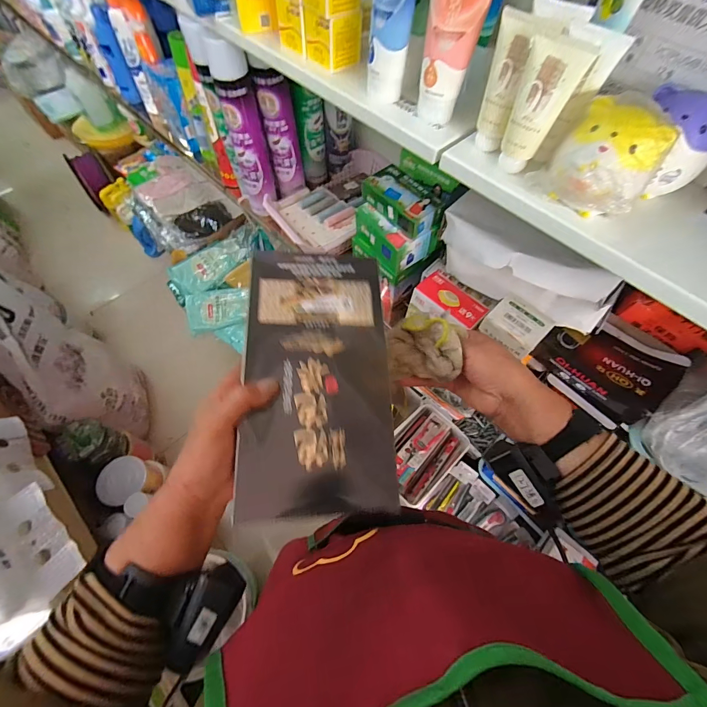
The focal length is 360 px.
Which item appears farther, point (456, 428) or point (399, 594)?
point (456, 428)

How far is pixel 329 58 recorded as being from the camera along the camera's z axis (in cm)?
44.5

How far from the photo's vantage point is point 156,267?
1859 millimetres

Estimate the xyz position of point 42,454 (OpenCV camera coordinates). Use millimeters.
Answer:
(-725, 234, 827)

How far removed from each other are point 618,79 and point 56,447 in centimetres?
132.4

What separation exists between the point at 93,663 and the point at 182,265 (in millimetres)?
1294

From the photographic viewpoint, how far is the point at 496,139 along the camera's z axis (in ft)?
1.201

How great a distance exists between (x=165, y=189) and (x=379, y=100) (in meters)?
1.301

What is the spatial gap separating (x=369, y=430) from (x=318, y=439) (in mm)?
121

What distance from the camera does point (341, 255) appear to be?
0.749m

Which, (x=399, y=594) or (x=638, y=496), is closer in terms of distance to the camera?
(x=399, y=594)

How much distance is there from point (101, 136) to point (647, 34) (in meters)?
2.219

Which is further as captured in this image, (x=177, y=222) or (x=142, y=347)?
(x=142, y=347)

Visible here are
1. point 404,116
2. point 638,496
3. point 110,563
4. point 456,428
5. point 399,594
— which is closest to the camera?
point 399,594

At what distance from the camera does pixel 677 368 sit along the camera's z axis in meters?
0.508

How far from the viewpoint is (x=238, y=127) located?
67.1 cm

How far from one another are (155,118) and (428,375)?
3.837 ft

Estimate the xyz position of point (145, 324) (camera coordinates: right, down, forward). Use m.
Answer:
(-1.079, -0.151, 1.839)

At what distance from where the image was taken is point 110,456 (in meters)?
1.009

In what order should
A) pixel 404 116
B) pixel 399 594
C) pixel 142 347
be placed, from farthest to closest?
pixel 142 347
pixel 404 116
pixel 399 594

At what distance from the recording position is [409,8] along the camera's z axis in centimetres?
35.7

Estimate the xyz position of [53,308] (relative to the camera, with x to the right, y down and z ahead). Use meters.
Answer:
(-1.073, -0.162, 1.272)

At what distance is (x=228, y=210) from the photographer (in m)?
1.428
